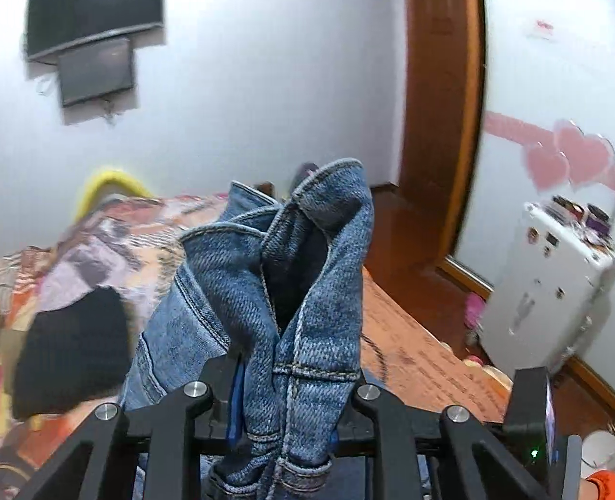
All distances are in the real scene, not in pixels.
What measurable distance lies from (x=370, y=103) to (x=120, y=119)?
1.705 meters

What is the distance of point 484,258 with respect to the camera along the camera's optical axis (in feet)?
4.171

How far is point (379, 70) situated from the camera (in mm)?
1918

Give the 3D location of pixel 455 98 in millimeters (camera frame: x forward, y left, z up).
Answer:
(1637, -1011, 1022)

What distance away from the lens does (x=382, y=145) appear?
2274 millimetres

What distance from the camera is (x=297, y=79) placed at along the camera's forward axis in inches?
64.46

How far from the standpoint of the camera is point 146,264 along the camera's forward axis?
24.57 inches

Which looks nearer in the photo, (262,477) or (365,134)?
(262,477)

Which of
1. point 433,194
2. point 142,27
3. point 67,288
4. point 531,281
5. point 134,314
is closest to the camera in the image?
point 134,314

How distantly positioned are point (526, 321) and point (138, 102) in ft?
6.298

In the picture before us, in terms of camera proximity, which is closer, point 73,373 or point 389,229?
point 73,373

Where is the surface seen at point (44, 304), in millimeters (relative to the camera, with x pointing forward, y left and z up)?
(480, 609, -122)

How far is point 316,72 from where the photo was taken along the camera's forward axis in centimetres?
167.6

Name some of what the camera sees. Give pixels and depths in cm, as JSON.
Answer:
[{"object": "pants", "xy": [282, 286], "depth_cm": 10.9}]

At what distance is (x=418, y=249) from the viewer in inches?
68.29

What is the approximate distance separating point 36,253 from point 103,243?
45.1 cm

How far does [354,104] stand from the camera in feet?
6.380

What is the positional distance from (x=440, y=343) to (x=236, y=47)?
167.6 cm
